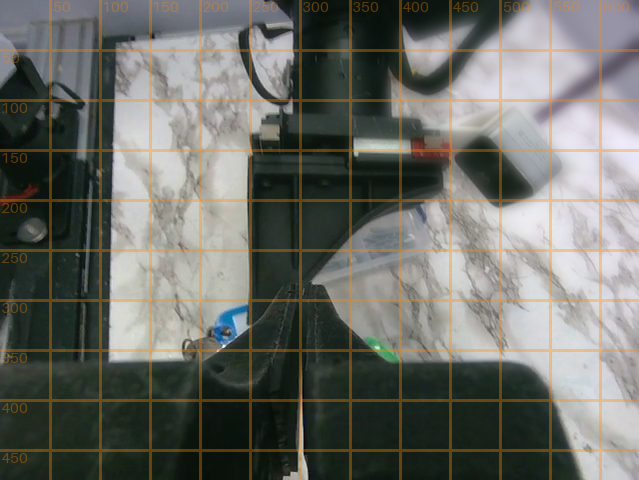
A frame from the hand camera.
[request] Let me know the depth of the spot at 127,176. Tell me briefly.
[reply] About 469 millimeters.
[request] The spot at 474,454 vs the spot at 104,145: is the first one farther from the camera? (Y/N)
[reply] N
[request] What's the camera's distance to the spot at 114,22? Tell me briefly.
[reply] Estimated at 611 millimeters.
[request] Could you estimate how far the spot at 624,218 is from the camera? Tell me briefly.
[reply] Depth: 470 millimeters.
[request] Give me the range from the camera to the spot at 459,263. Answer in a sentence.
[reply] I'd estimate 432 millimeters.
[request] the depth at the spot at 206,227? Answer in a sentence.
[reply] The depth is 441 millimeters.
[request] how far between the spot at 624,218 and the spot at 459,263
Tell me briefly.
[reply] Around 225 millimeters, point to point.
